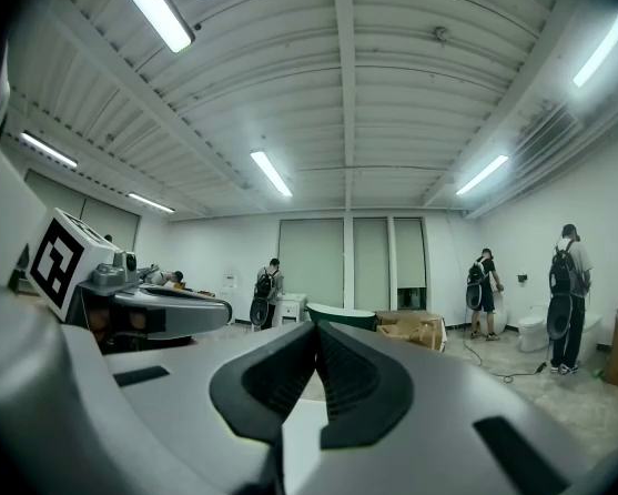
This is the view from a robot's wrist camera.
Can you measure the spot at (424, 215) to the spot at (453, 133) (m)?
2.24
Give me the range from the camera to the spot at (425, 163). Answer in m.
2.09
Is the spot at (220, 215) further away from the camera than the spot at (394, 188)? Reply YES or NO.
YES
What is the depth value of the spot at (301, 253) (m)?
3.88
